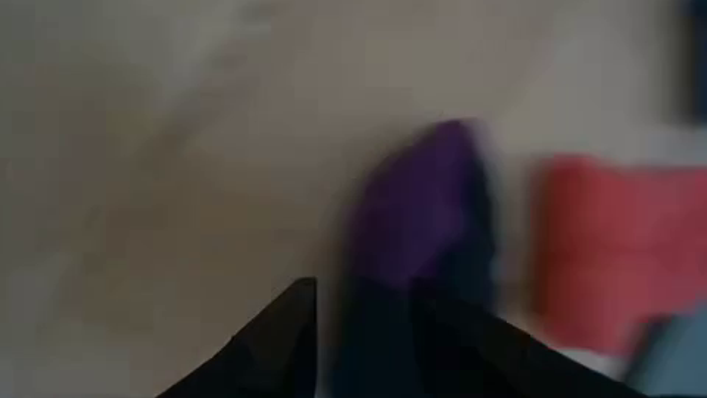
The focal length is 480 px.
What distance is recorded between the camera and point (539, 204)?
17.6 centimetres

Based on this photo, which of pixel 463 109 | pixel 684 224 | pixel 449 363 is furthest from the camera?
pixel 684 224

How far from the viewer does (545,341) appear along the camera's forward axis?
173mm

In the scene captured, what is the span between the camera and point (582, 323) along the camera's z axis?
167 millimetres

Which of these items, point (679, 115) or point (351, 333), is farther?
point (679, 115)

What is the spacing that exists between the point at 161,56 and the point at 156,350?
74mm

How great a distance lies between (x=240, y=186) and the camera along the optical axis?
12.4 cm

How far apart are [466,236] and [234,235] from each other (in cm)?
6.2

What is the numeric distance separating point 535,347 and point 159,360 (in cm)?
9.4

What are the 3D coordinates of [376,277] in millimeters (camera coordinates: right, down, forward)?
(6, 20, 124)

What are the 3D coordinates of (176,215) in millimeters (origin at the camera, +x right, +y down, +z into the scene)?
(-45, 4, 117)

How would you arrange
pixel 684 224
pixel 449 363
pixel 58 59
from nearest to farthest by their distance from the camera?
1. pixel 449 363
2. pixel 58 59
3. pixel 684 224

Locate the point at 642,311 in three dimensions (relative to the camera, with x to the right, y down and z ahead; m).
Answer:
(0.105, 0.041, 0.178)

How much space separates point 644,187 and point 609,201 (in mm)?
19

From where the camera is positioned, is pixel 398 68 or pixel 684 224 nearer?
pixel 398 68

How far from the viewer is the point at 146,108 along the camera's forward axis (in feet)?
0.363

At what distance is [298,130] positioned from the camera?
0.130 meters

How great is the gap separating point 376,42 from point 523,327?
4.55 inches

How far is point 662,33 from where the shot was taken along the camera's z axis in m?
0.195

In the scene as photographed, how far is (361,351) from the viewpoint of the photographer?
0.395 ft

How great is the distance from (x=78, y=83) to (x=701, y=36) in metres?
0.218

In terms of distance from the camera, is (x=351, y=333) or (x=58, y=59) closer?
(x=58, y=59)

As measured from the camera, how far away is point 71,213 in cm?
10.6
